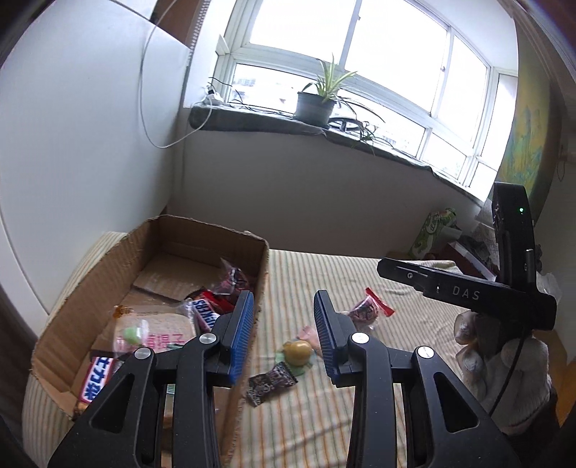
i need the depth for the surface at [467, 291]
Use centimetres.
10.7 cm
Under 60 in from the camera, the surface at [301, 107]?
Yep
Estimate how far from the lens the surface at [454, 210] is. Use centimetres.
84.3 cm
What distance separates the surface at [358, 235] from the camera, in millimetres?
911 mm
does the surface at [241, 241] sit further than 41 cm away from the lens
Nope
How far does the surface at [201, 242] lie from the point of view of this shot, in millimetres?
288 mm
